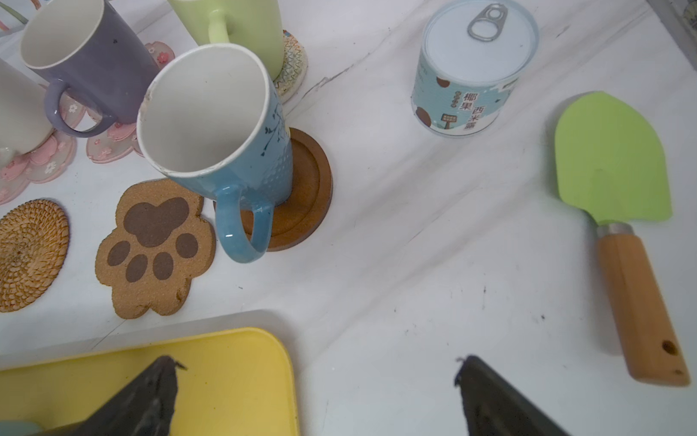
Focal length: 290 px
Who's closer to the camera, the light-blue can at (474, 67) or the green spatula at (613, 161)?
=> The light-blue can is closest.
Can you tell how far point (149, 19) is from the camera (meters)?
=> Looks like 0.337 meters.
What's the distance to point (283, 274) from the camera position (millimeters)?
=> Around 236 millimeters.
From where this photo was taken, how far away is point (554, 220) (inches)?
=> I'd say 9.2 inches.
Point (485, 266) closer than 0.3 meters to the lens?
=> yep
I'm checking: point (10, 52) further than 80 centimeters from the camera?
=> nope
